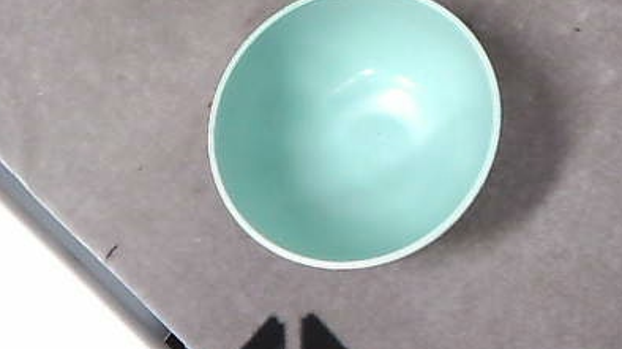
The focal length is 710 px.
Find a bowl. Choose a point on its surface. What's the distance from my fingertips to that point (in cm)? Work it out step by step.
Where the fingertips would meet: at (294, 339), depth ≈ 12.3 cm
Bowl: at (355, 114), depth ≈ 34.2 cm
Forward = object depth - fingertip depth = 34.2 - 12.3 = 21.9 cm
Right of the fingertips ≈ 3.1 cm
Down from the fingertips ≈ -5.6 cm
Straight-line distance = sqrt(forward^2 + right^2 + down^2) = sqrt(21.9^2 + 3.1^2 + (-5.6)^2) = 22.8 cm
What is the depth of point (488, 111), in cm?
29.1
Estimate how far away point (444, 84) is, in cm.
32.1
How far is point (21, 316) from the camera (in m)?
0.373
